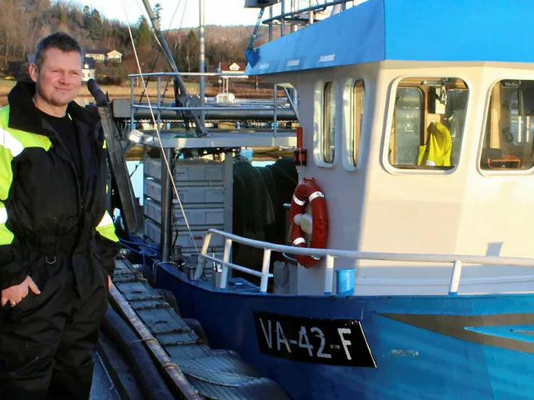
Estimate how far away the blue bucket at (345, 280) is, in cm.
504.7
